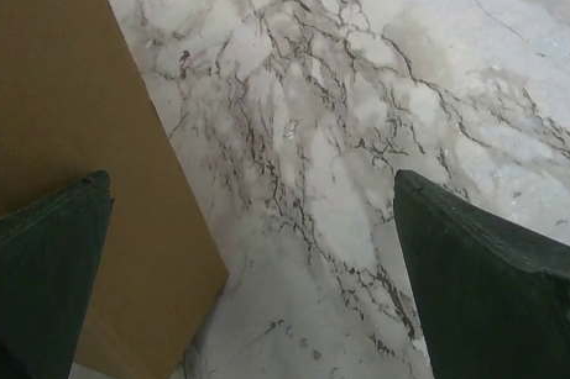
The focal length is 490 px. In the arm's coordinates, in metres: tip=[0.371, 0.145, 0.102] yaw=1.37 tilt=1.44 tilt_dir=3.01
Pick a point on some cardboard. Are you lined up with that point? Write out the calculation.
Cardboard: at (8, 93)
Going straight down, the gripper lands at: (351, 257)
Error right in the image: about -0.034 m
Error up in the image: about 0.008 m
Image right, in the arm's axes = (cos(yaw), sin(yaw)) = (cos(1.37), sin(1.37)) = (0.199, 0.980)
Image up, in the arm's axes = (-sin(yaw), cos(yaw)) = (-0.980, 0.199)
Move = error right * image right + error up * image up = -0.034 * (0.199, 0.980) + 0.008 * (-0.980, 0.199) = (-0.015, -0.032) m
Target = tip + move = (0.371, 0.145) + (-0.015, -0.032) = (0.356, 0.113) m
Length of the move = sqrt((-0.015)^2 + (-0.032)^2) = 0.035 m
Lined up (within 0.02 m)? 0.035 >= 0.02, so no
